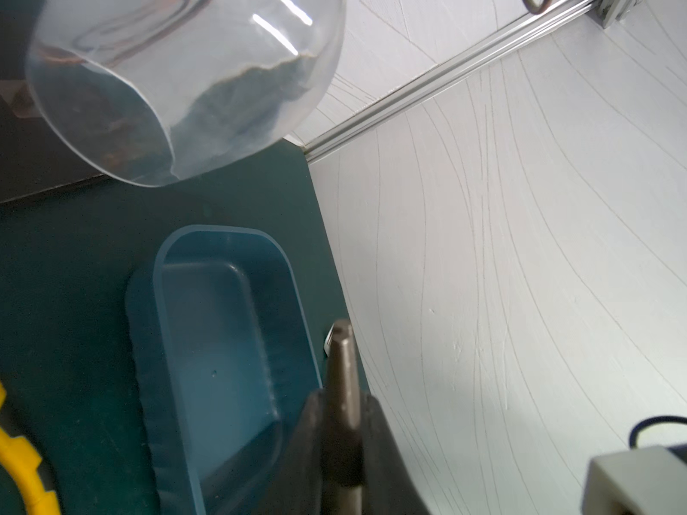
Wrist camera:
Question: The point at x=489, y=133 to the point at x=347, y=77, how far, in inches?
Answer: 11in

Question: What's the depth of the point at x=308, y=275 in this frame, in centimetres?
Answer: 50cm

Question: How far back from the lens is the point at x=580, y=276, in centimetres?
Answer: 47cm

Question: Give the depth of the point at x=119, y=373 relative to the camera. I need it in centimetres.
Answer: 22cm

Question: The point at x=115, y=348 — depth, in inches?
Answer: 9in

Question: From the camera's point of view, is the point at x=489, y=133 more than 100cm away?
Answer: no

